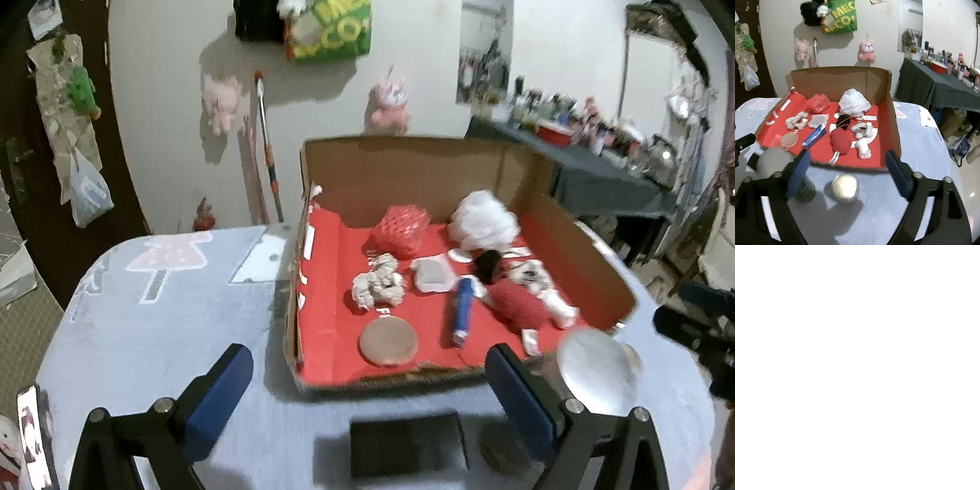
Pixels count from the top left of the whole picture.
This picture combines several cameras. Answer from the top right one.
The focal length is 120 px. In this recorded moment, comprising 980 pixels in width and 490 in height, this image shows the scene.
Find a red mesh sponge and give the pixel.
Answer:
(818, 103)

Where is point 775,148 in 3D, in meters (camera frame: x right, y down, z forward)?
(-0.115, 0.037, 0.133)

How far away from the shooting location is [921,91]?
30.76 inches

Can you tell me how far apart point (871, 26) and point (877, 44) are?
21.2cm

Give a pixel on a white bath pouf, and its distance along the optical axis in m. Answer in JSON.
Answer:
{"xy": [854, 102], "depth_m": 0.337}

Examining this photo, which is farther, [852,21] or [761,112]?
[852,21]

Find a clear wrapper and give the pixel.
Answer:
(818, 120)

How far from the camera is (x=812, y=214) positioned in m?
0.161

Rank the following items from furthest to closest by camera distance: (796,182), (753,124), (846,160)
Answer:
(753,124) > (846,160) > (796,182)

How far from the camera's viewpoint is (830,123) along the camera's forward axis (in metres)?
0.348

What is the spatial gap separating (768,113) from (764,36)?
5.293 feet

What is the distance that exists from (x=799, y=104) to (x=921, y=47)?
1382 millimetres

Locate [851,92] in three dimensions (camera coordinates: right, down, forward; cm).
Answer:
(-1.9, -9.1, 34.9)

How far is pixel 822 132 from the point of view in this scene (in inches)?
11.70

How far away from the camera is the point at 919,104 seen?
818 millimetres

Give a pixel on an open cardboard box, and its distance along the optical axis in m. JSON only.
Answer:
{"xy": [893, 120], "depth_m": 0.273}

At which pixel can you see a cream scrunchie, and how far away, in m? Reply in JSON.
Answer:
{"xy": [796, 122], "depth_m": 0.312}

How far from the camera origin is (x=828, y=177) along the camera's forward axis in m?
0.227

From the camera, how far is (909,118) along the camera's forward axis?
0.376 metres

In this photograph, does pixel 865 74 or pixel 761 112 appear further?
pixel 761 112

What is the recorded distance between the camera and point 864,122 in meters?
0.356

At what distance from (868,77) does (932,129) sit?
276 millimetres

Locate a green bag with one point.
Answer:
[841, 16]
